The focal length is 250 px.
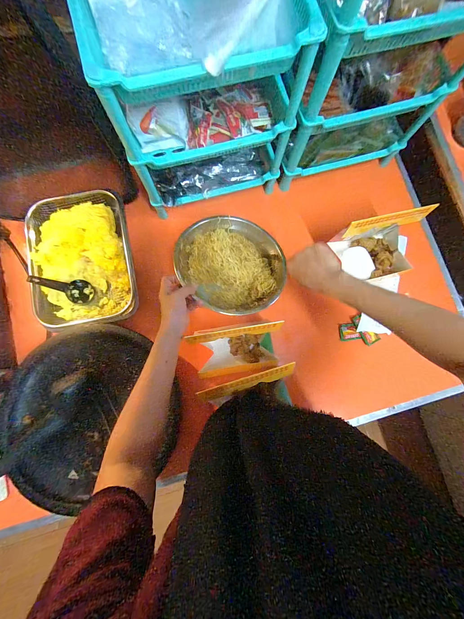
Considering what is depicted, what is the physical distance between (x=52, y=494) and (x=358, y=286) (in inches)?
25.85

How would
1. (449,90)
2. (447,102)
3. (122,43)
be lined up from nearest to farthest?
(122,43), (449,90), (447,102)

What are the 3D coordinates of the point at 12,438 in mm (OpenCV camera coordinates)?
(-406, 238, 465)

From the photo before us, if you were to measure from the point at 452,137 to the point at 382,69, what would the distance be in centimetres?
26.3

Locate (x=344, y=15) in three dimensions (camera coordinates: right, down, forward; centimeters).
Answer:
(14.0, -36.7, 31.4)

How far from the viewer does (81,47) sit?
30.0 cm

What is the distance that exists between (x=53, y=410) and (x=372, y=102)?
0.86m

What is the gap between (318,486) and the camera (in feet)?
1.13

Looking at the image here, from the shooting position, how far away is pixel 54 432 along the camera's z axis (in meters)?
0.50

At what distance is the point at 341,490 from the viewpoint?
33.4 centimetres

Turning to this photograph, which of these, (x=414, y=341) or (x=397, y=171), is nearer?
(x=414, y=341)

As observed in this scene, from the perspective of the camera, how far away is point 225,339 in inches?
22.67

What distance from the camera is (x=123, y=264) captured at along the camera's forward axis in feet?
1.85

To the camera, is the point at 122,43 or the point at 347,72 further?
the point at 347,72

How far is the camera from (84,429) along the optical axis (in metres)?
0.53

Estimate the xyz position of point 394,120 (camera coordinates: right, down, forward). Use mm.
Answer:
(355, -413, 550)

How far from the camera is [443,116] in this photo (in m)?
0.56

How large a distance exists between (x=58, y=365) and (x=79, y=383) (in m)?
0.06

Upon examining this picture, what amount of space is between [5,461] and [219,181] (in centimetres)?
69.3

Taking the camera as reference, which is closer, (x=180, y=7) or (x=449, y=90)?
(x=180, y=7)

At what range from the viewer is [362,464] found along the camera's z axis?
340mm

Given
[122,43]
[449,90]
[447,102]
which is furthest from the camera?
[447,102]

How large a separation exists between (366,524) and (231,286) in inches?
17.03
